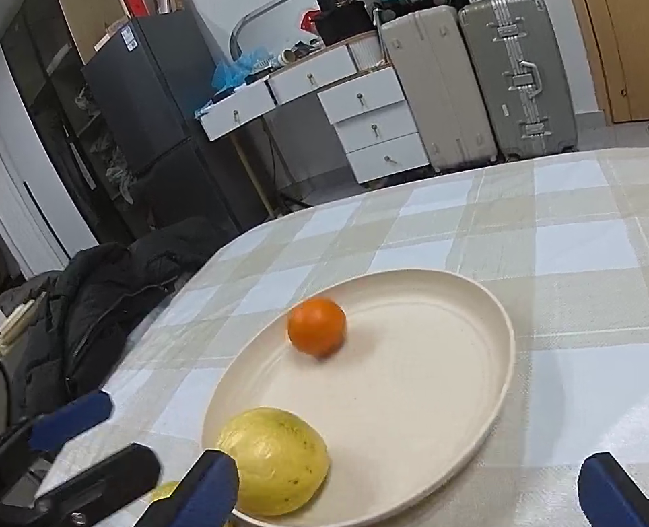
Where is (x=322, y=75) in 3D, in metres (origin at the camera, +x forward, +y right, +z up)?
(1.906, -0.050, 0.937)

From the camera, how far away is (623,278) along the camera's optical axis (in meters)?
0.228

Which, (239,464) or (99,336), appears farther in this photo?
(99,336)

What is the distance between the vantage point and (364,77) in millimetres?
1833

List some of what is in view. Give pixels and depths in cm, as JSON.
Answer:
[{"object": "dark coat", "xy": [120, 295], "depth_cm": 82.9}, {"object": "small orange", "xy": [317, 327], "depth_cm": 27.4}, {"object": "pale yellow fruit", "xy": [275, 460], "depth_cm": 17.2}, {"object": "cream plate", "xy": [497, 309], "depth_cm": 22.0}]

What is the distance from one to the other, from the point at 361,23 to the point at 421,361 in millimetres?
2006

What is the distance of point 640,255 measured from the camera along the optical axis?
0.241 m

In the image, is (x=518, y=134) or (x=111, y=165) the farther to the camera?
(x=111, y=165)

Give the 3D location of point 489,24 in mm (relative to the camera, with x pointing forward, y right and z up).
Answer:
(1505, 643, 1096)

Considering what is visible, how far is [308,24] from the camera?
218.1 cm

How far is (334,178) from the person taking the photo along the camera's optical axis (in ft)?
9.288

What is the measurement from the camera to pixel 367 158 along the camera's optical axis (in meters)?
2.079

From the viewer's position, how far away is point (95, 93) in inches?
96.03

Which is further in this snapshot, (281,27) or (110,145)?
(110,145)

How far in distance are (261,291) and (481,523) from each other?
33.8cm

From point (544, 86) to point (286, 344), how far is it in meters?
1.812

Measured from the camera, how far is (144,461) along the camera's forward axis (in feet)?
0.423

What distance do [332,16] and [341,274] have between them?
187.7cm
